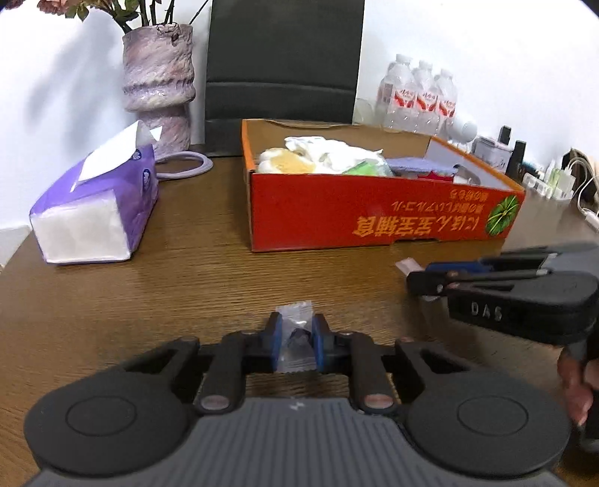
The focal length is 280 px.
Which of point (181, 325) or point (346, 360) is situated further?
point (181, 325)

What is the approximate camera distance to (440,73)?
503 millimetres

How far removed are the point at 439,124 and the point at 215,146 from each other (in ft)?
1.67

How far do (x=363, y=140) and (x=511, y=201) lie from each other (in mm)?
250

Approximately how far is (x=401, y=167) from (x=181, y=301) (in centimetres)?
27.0

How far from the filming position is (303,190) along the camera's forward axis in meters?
0.20

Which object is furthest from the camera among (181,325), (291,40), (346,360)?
(291,40)

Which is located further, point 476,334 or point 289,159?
point 289,159

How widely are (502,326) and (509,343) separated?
8.6cm

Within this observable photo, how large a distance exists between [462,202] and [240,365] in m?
0.26

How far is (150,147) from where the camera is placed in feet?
0.85

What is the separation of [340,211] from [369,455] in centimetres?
19.6

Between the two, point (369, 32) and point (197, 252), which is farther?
point (369, 32)

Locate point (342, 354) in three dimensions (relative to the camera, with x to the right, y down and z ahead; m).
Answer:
(0.016, 0.038, 0.097)

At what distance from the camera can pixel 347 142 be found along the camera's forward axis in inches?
16.45

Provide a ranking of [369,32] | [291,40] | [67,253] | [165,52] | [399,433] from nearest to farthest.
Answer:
[399,433]
[67,253]
[165,52]
[291,40]
[369,32]

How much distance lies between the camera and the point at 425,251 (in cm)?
25.7

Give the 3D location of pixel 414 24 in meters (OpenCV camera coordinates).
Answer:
(0.269, -0.521, 0.441)

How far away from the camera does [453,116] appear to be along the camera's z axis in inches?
21.32

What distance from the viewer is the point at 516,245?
0.955 feet

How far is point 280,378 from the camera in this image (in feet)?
0.48

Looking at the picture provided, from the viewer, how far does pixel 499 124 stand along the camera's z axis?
62.6cm

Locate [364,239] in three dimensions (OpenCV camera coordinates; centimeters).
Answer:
(6.1, -1.1, 24.8)
